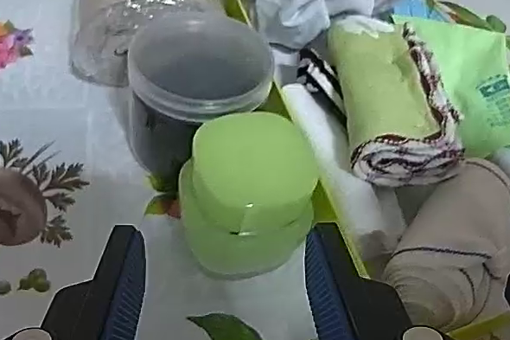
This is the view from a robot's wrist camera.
Q1. Would it be wrong to say the green cloth at column 469, row 54 is in the right half of the picture?
A1. no

Q2. In photo terms, if a rope tied to the green cloth at column 469, row 54 is pulled leftwards, does the green cloth at column 469, row 54 move toward the centre or away from the centre?
A2. toward the centre

